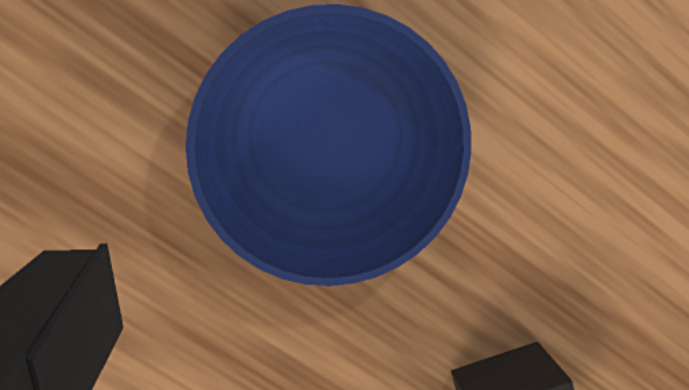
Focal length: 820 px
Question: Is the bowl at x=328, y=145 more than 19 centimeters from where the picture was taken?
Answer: yes

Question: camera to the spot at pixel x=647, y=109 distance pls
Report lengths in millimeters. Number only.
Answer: 336

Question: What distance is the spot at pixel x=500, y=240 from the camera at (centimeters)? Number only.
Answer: 34.1

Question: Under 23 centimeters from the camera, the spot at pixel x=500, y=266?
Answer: no

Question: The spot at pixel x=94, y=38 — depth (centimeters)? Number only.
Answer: 30.6

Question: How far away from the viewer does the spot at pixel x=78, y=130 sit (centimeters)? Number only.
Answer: 31.2

